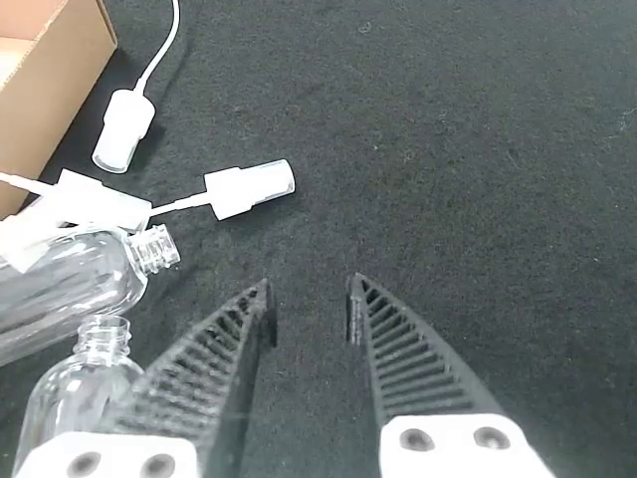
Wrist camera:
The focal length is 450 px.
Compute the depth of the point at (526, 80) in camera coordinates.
About 30.6 cm.
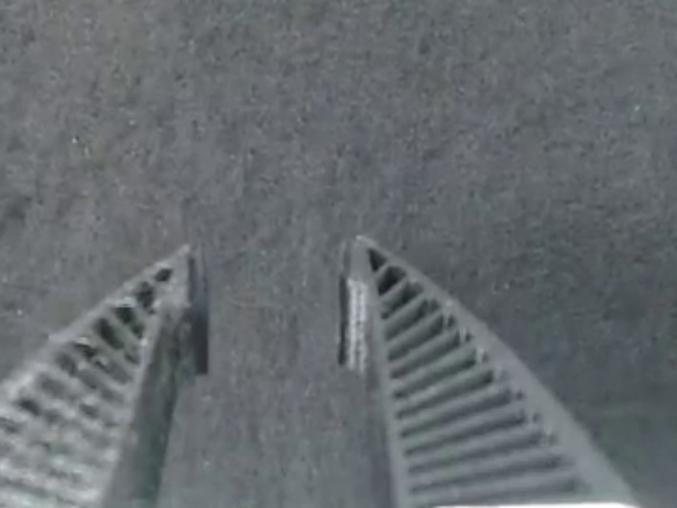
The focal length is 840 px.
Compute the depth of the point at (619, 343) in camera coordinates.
About 18.8 cm.
